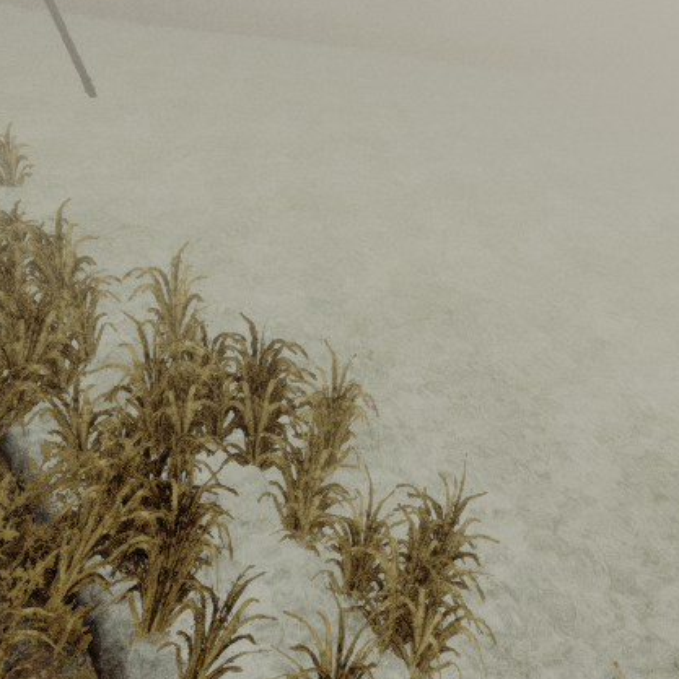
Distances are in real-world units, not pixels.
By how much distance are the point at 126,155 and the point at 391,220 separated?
808cm

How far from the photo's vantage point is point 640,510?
6.73 m

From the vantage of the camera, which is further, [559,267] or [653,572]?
[559,267]

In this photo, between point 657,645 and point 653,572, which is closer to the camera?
point 657,645

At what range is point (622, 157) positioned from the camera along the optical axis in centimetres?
2376

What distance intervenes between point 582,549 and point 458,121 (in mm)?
23805

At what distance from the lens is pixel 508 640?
5.30m

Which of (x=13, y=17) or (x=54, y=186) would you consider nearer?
(x=54, y=186)

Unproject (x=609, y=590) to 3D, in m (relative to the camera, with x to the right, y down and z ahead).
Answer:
(3.00, 2.73, 5.81)

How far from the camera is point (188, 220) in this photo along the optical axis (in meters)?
12.3

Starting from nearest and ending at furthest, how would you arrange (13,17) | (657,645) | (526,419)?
(657,645) → (526,419) → (13,17)

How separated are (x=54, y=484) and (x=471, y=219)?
40.3 feet

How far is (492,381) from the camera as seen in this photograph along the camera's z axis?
8.60 metres

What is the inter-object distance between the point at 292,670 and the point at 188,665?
993 millimetres

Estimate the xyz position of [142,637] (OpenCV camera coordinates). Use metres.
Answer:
(-1.62, 2.46, 4.82)

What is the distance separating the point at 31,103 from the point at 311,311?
15867mm

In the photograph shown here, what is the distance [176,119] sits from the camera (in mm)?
19264

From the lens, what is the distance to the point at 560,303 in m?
11.1

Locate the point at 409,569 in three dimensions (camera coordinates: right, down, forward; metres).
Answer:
(0.58, 1.81, 4.34)

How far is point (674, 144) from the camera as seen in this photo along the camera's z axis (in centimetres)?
2774

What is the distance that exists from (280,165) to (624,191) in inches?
526

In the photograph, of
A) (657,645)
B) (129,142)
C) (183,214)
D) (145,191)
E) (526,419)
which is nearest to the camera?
(657,645)
